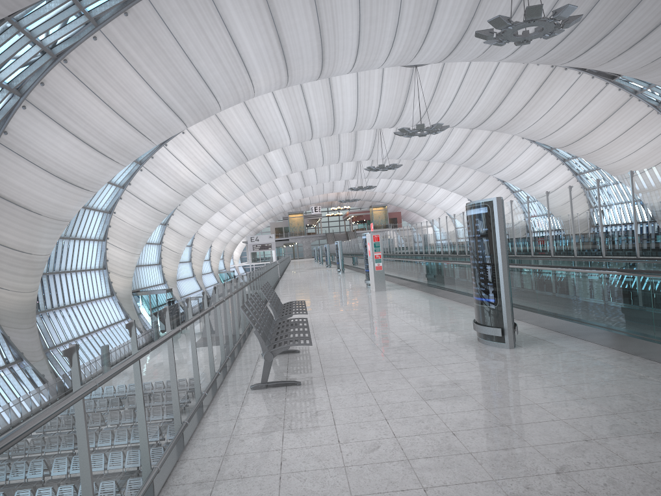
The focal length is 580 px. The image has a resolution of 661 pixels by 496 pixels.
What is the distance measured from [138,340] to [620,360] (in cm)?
485

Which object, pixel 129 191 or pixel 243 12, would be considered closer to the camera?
pixel 243 12

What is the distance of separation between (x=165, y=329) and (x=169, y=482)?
124cm

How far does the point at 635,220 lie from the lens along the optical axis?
8.68 metres

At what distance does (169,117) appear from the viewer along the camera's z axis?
29.7 meters

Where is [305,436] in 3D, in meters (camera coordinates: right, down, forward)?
(-0.19, 1.44, 4.41)

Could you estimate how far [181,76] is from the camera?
2712 centimetres

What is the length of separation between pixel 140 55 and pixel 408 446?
25.0m

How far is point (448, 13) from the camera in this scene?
28.2 metres

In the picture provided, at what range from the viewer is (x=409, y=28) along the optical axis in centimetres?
2894

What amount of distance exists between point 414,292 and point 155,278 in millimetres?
50477

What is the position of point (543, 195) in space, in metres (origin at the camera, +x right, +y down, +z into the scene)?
(4.36, -1.06, 11.79)

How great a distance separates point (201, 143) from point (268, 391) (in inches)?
1583

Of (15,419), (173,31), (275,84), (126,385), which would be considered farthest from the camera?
(275,84)

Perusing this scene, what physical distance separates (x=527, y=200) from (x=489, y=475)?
10031 mm

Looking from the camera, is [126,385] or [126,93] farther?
[126,93]

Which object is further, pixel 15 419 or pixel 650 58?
pixel 650 58

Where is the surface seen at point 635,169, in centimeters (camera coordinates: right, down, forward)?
(2646, -681, 4995)

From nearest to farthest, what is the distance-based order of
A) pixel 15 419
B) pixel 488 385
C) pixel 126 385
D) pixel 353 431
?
pixel 15 419 < pixel 126 385 < pixel 353 431 < pixel 488 385

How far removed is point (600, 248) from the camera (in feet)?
32.0

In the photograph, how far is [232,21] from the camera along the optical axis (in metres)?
25.5

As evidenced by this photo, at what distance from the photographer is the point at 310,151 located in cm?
6351

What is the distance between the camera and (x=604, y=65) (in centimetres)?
3446
